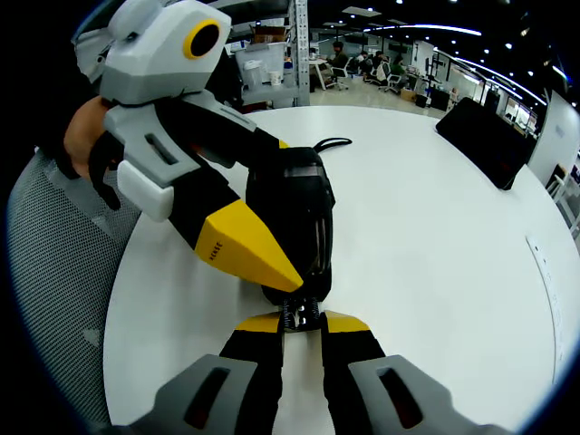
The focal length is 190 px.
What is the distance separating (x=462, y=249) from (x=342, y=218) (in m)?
0.136

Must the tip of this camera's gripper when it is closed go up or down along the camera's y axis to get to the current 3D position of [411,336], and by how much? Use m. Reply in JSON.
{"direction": "down", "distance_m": 0.021}

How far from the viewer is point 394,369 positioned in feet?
0.148

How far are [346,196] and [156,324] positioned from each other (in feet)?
0.730

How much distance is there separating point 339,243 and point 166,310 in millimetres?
162

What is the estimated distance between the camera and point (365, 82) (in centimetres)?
367.9

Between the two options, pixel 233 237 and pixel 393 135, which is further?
pixel 393 135

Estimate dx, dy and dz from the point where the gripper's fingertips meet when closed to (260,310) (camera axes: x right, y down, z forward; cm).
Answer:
(-3.1, 0.2, 0.1)

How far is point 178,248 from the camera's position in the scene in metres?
0.164

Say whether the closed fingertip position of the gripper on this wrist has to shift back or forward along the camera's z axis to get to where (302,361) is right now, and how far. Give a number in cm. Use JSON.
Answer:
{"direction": "back", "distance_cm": 2.4}

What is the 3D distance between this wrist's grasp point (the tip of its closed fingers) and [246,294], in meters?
0.045

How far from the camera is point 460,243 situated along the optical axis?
14.7cm

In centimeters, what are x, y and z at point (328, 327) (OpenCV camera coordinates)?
(1.5, 5.2, 8.4)

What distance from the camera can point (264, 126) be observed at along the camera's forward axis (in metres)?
0.336

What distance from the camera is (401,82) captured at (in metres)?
3.024

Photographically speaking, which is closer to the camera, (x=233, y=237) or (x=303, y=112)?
(x=233, y=237)

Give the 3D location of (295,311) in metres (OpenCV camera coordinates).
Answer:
(-0.001, 0.056, 0.113)

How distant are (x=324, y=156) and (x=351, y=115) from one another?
19.8 centimetres

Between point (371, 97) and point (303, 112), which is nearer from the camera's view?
point (303, 112)

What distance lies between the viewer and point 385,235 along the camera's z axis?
0.532ft

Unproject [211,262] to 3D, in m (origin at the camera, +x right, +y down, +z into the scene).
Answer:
(-0.038, 0.018, 0.078)

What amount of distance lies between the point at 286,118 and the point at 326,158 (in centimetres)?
18.2

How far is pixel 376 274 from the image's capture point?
13.9cm

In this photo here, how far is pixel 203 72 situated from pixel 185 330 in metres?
0.189

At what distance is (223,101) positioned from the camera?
2.474 ft

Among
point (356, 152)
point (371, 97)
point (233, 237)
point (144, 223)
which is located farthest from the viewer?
point (371, 97)

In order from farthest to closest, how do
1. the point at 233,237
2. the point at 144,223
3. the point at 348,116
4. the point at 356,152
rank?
the point at 348,116, the point at 356,152, the point at 144,223, the point at 233,237
